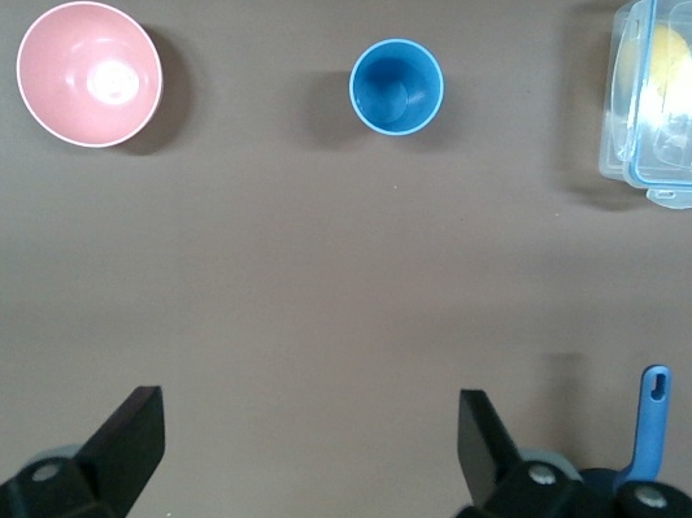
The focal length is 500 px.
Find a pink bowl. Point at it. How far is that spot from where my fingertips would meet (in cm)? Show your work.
Where the fingertips would meet: pixel (316, 400), depth ~ 16.4 cm
Pink bowl: pixel (87, 72), depth ~ 50.9 cm
Forward = object depth - fingertip depth = 50.9 - 16.4 = 34.5 cm
Right of the fingertips ~ -25.7 cm
Down from the fingertips ~ -20.8 cm
Distance = sqrt(forward**2 + right**2 + down**2) = sqrt(34.5**2 + (-25.7)**2 + (-20.8)**2) = 47.8 cm
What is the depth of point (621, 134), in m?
0.514
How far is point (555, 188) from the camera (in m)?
0.569
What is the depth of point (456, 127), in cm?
55.3
